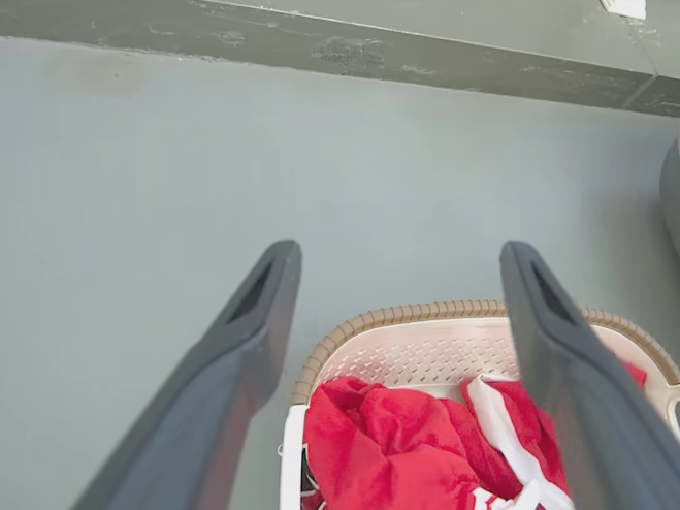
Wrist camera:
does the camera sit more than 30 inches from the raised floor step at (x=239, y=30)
No.
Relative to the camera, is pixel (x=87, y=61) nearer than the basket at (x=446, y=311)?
No.
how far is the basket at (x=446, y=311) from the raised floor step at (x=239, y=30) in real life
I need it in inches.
14.9
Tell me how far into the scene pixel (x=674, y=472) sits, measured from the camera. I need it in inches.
2.3
